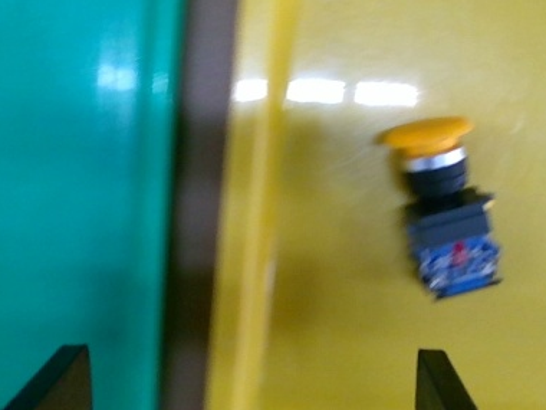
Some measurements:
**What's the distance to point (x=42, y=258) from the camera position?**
27.5 centimetres.

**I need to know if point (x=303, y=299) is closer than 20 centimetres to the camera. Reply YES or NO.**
NO.

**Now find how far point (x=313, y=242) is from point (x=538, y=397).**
14.4 centimetres.

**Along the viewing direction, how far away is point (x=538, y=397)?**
29.0 centimetres.

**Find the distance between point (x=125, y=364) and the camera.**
27.7 centimetres.

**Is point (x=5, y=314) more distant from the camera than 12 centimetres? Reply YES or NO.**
YES.

